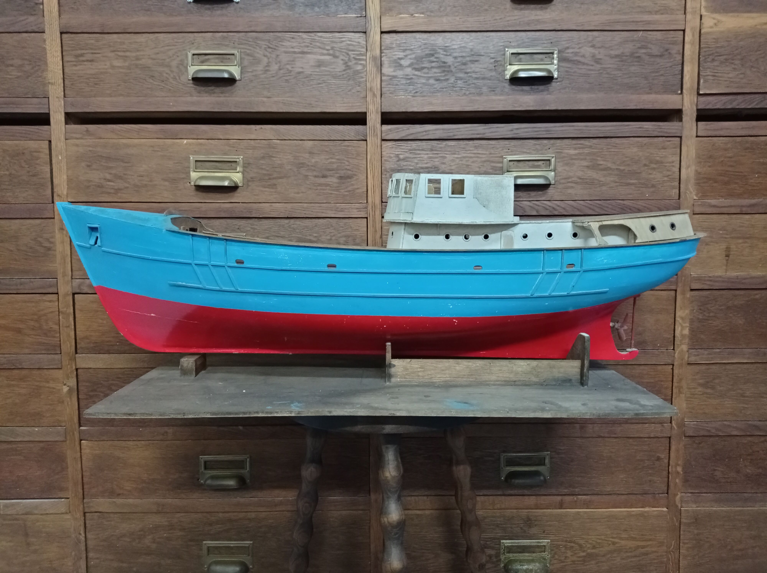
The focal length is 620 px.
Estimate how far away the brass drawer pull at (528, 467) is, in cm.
113.5
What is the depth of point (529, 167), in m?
1.078
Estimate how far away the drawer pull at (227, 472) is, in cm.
113.2
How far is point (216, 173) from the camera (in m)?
1.075
